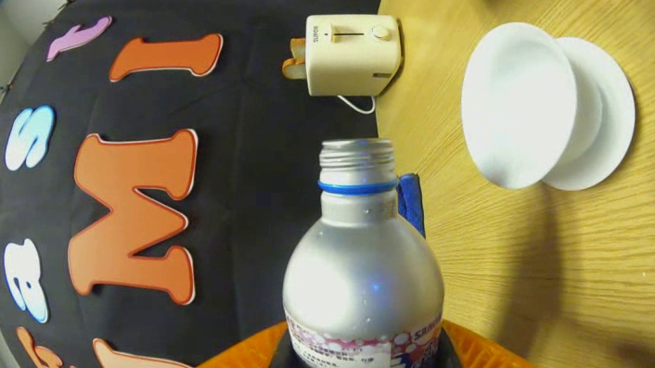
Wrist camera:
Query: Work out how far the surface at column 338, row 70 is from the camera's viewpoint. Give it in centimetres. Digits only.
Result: 40.7
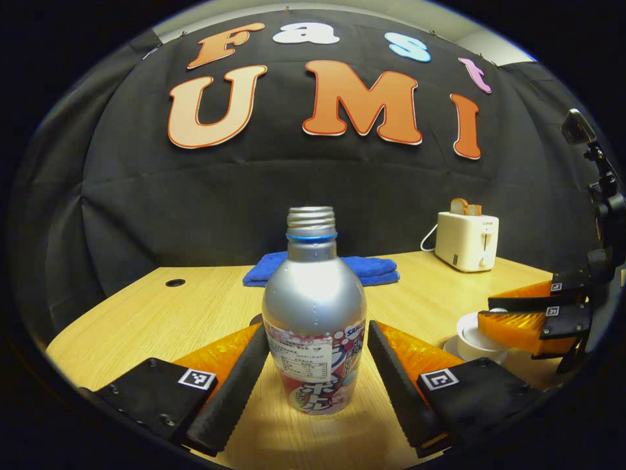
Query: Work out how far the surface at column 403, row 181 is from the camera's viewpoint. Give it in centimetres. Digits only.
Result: 53.5
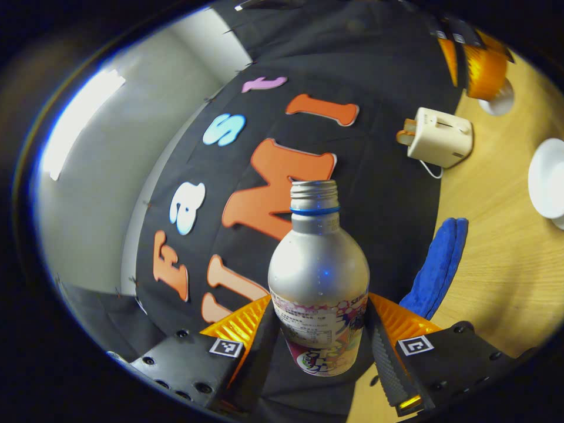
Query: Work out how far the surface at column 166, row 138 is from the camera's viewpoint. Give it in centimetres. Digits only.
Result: 169.6
